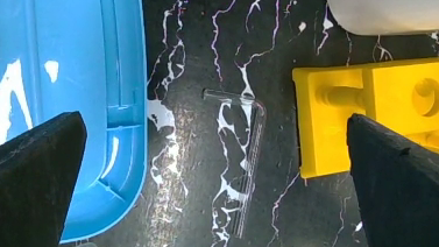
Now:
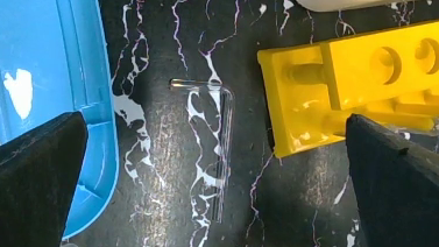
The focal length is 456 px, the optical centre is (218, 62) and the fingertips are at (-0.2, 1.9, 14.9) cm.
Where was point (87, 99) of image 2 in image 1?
[121, 100]
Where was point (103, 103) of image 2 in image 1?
[136, 105]
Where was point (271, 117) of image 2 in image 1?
[301, 136]
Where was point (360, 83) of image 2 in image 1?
[399, 112]
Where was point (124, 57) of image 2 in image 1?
[160, 62]
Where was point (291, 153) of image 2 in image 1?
[317, 174]
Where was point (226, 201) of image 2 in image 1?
[248, 216]
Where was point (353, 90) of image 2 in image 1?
[391, 118]
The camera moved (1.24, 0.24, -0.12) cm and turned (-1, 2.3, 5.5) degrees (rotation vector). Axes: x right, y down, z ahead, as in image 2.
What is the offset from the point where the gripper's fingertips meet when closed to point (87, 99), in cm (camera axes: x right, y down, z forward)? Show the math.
Same point in image 1: (121, 100)
Lens distortion: small
With the camera's turn undone = (121, 100) rotated by (1, -2.3, -5.5) degrees = (106, 102)
Disparity in x = 106 − 87 = 19 px
Pixels from centre = 106 − 218 = -112 px
Depth = (focal length × move right − pixels from centre × move ahead) ÷ disparity = (456 × 1.24 − (-112) × (-0.12)) ÷ 19 = (565.44 − 13.44) ÷ 19 = 552 ÷ 19 = 29.1 cm
Right of the camera = (x − centre x) × depth ÷ focal length = (87 − 218) × 29.1 ÷ 456 = -8.4 cm
Down from the camera = (y − centre y) × depth ÷ focal length = (99 − 62) × 29.1 ÷ 456 = 2.4 cm
Offset = (right, down, depth) − fingertips = (-8.4, 2.4, 29.1) − (-0.2, 1.9, 14.9) = (-8.2, 0.5, 14.2) cm
Would closing now pinch that exact spot? no
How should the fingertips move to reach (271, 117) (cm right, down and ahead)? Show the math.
Same point in image 1: (301, 136)
Lens distortion: small
With the camera's turn undone = (301, 136) rotated by (1, -2.3, -5.5) degrees = (288, 120)
Disparity in x = 288 − 271 = 17 px
Pixels from centre = 288 − 218 = 70 px
Depth = (focal length × move right − pixels from centre × move ahead) ÷ disparity = (456 × 1.24 − 70 × (-0.12)) ÷ 17 = (565.44 − (-8.4)) ÷ 17 = 573.84 ÷ 17 = 33.8 cm
Right of the camera = (x − centre x) × depth ÷ focal length = (271 − 218) × 33.8 ÷ 456 = 3.9 cm
Down from the camera = (y − centre y) × depth ÷ focal length = (117 − 62) × 33.8 ÷ 456 = 4.1 cm
Offset = (right, down, depth) − fingertips = (3.9, 4.1, 33.8) − (-0.2, 1.9, 14.9) = (4.1, 2.2, 18.9) cm
Would closing now pinch that exact spot? no
